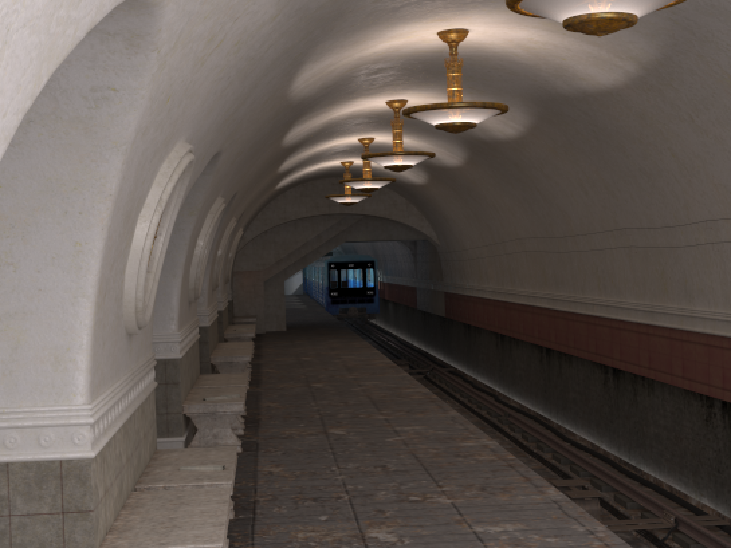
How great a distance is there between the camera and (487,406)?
22275 millimetres

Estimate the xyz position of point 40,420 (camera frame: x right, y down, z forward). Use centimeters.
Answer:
(-155, 70, 570)

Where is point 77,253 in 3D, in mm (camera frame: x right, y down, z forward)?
(-1363, -95, 5638)

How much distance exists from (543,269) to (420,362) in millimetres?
12197

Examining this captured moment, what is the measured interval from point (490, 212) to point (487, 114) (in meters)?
11.5

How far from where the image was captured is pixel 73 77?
5.02 meters

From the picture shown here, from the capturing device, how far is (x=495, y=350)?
82.8 ft

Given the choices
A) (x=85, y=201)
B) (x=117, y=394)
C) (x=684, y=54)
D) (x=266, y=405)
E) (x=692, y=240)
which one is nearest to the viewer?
(x=85, y=201)

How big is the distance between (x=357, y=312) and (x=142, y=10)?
43.5 m

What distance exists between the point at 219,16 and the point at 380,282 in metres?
43.4

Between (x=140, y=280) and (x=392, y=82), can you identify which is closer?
(x=140, y=280)

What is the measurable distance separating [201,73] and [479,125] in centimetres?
1091

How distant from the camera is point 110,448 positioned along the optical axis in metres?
6.44

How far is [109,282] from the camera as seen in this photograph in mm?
6141

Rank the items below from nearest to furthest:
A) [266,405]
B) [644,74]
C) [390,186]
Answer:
[644,74], [266,405], [390,186]

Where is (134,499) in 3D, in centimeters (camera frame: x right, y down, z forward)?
(-137, 134, 707)

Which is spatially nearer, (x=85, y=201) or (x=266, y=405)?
(x=85, y=201)

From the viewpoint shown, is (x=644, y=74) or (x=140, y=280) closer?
(x=140, y=280)

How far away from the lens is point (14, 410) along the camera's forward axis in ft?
18.7

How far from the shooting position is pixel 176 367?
11.7 metres

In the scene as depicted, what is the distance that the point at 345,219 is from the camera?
32.1 meters

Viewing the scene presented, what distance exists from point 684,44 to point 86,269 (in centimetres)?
590

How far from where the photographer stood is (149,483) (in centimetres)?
758
